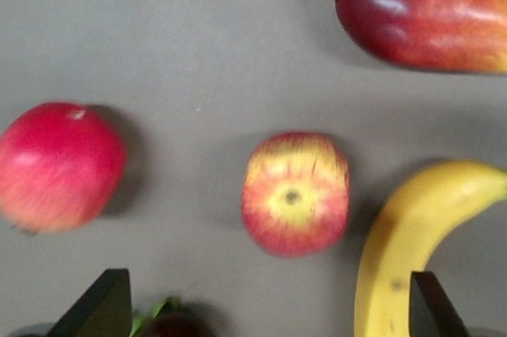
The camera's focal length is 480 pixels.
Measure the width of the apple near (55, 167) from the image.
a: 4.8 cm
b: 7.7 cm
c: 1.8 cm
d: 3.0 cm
b
